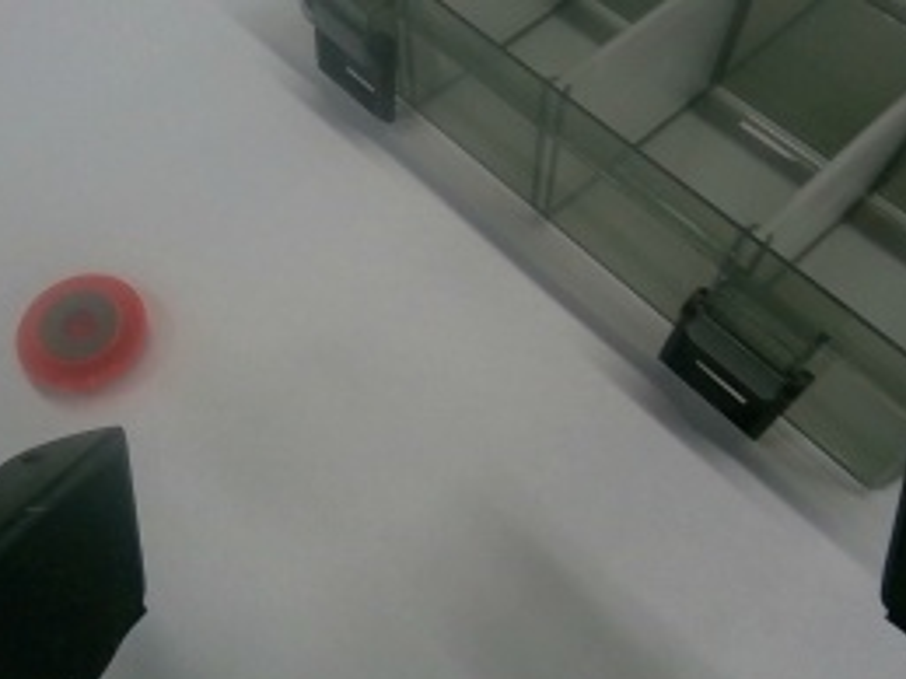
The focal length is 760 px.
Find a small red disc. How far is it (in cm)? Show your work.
Location: (85, 323)
Opposite edges: (19, 332), (145, 332)
Size in the image = 145 − 19 = 126 px
Real size ≈ 2.9 cm
Depth = focal length × real size ÷ size in the image = 760 × 2.9 ÷ 126 = 17.5 cm
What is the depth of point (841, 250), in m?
0.176
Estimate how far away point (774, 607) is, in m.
0.148
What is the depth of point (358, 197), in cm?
19.0
